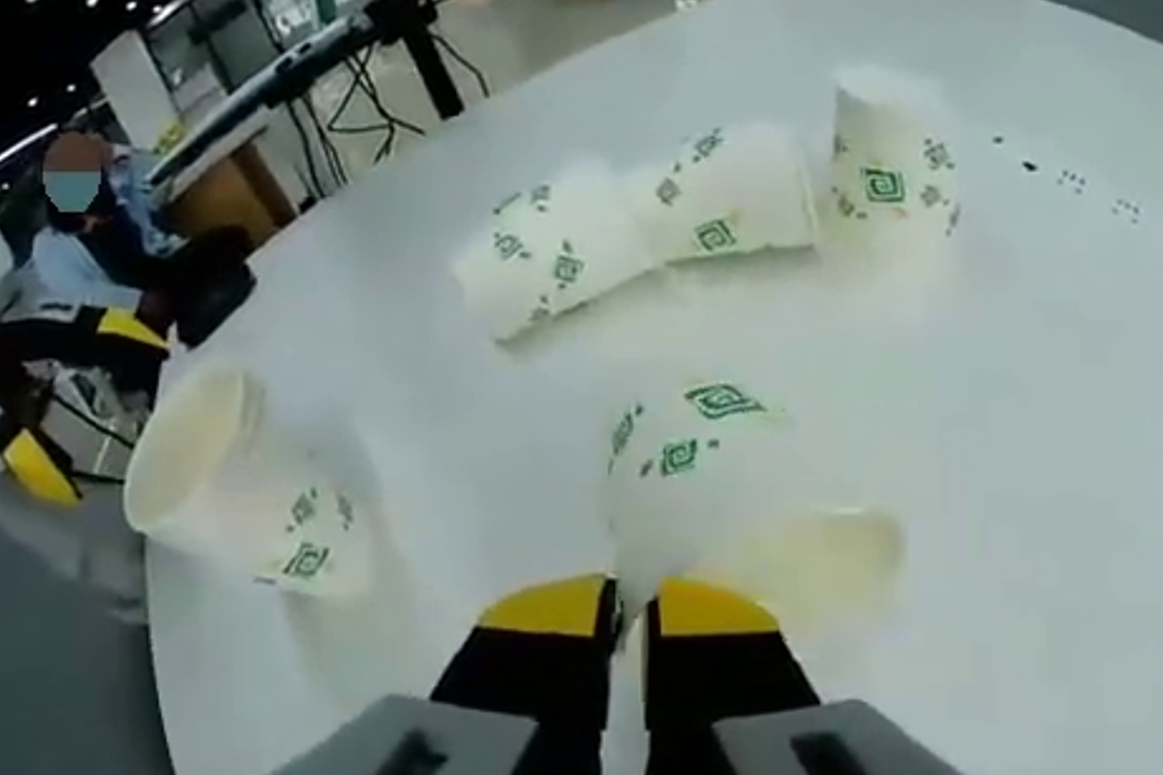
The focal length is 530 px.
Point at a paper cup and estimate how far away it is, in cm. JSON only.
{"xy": [730, 195], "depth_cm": 21.5}
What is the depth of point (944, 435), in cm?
16.5
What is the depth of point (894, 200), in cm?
19.3
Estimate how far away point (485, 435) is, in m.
0.219
